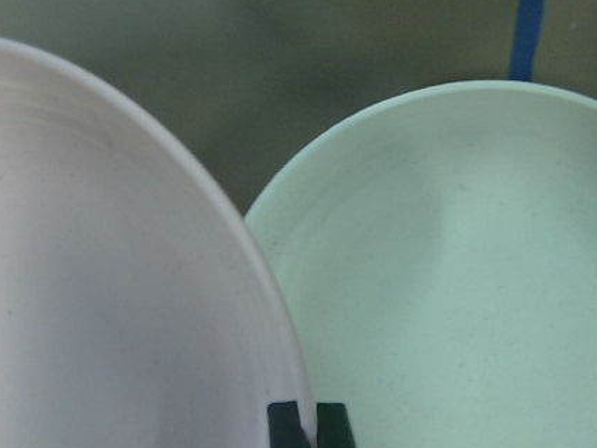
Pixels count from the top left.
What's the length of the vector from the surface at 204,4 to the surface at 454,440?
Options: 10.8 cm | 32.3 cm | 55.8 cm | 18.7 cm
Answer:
18.7 cm
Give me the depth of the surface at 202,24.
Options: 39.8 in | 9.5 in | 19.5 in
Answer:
9.5 in
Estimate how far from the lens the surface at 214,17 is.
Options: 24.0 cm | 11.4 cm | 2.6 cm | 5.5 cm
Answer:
24.0 cm
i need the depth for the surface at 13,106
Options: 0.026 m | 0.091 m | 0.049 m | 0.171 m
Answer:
0.171 m
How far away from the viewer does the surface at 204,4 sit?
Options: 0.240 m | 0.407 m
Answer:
0.240 m
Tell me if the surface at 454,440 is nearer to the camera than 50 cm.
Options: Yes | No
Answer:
Yes
